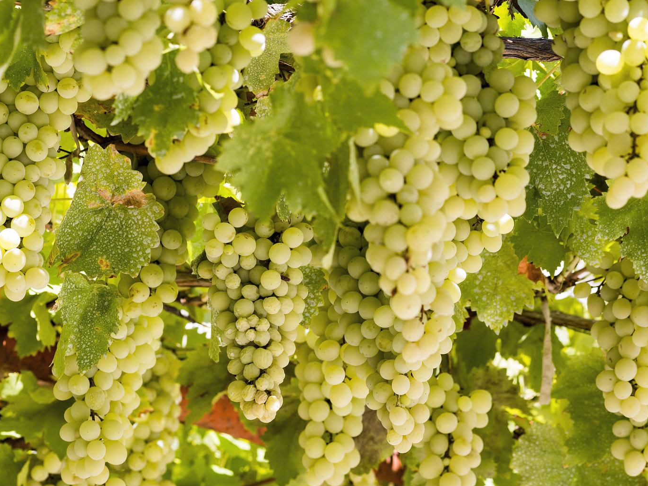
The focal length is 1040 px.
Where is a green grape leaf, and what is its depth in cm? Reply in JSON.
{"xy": [276, 156], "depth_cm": 72.6}
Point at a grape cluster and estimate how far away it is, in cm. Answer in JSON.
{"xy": [640, 343], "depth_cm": 96.8}
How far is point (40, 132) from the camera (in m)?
0.900
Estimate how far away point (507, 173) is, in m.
0.752
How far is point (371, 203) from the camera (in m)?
0.711
